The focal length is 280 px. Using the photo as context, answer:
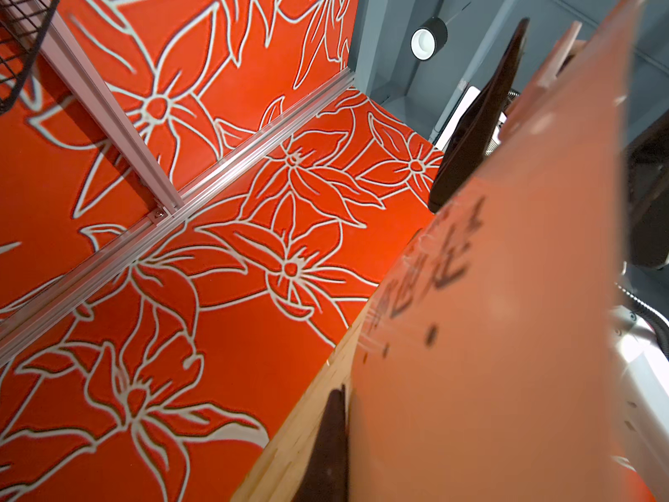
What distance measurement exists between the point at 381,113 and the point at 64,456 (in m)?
0.858

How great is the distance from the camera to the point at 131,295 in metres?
0.508

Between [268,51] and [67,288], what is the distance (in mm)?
502

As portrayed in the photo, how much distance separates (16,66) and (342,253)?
0.471 m

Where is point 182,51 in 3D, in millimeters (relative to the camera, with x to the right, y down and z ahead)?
(-209, -259, 395)

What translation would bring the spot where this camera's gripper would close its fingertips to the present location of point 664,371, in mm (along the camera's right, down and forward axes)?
(244, 38, 105)

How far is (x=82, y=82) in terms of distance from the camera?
311 mm

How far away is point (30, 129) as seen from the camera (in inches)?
12.76

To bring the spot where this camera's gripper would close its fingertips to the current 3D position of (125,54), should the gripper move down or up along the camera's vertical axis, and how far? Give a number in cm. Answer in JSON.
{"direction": "up", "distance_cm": 26.9}

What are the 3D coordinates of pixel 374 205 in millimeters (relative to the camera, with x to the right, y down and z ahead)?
(92, -98, 634)

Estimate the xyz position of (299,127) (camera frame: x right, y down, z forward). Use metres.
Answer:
(-0.083, -0.284, 0.690)

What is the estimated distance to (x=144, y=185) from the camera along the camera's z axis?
48.6 cm

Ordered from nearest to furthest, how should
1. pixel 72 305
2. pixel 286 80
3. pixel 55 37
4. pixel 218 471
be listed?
pixel 55 37, pixel 218 471, pixel 72 305, pixel 286 80

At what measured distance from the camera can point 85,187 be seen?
0.413 m

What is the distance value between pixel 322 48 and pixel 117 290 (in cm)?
61.2

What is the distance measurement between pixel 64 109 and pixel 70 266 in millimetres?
253

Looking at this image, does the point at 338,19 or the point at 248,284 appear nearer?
the point at 248,284

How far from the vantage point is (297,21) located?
517mm

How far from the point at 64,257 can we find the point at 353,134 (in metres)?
0.599

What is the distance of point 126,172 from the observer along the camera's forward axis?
0.446m

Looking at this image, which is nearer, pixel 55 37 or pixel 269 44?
pixel 55 37

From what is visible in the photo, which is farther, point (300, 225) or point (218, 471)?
point (300, 225)

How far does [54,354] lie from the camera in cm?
46.3

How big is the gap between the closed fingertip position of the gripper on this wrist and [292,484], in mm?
94

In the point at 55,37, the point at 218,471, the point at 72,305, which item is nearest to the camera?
the point at 55,37

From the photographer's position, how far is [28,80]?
0.297 m

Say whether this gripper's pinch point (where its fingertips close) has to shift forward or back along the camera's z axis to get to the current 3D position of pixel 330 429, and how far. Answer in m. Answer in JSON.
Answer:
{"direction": "back", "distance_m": 0.021}
